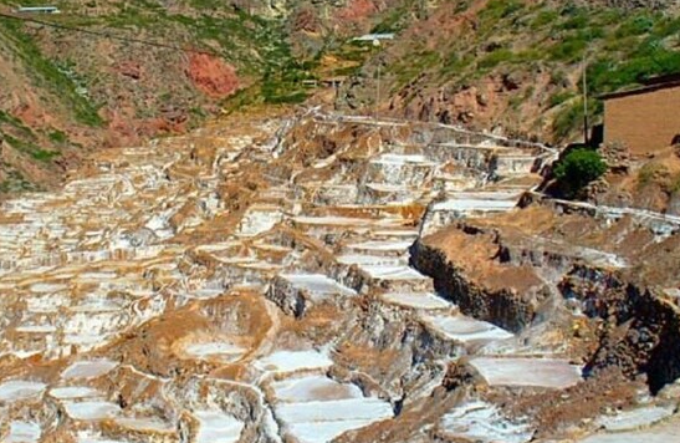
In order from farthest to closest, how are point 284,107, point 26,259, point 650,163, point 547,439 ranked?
point 284,107 → point 26,259 → point 650,163 → point 547,439

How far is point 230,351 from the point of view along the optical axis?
72.0ft

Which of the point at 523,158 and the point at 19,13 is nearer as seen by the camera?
the point at 523,158

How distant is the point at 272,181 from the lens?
37.1 m

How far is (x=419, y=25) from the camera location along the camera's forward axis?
52055mm

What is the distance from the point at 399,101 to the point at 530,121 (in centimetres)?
1043

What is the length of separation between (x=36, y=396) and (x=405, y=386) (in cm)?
739

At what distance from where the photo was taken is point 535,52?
38315 mm

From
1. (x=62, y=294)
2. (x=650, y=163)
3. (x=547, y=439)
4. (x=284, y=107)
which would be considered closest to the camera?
(x=547, y=439)

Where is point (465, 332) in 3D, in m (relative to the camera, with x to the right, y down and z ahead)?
(2.08, 1.84, 18.29)

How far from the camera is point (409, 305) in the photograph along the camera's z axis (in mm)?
20531

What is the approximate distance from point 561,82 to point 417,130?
5.04 m

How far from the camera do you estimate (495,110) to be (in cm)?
3658

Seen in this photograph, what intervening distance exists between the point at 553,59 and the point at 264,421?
2272 cm

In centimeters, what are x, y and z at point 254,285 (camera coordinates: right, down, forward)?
(-197, 147, 2503)

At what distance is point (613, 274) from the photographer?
55.8 ft

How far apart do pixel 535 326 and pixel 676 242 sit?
2633mm

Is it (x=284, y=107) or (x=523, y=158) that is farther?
(x=284, y=107)

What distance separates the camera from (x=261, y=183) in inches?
1450

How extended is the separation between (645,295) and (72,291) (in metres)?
16.3

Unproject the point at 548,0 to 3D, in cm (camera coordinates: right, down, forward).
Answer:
(830, -877, 4346)

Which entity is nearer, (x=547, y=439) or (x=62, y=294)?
(x=547, y=439)

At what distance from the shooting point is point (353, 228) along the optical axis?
2834 cm
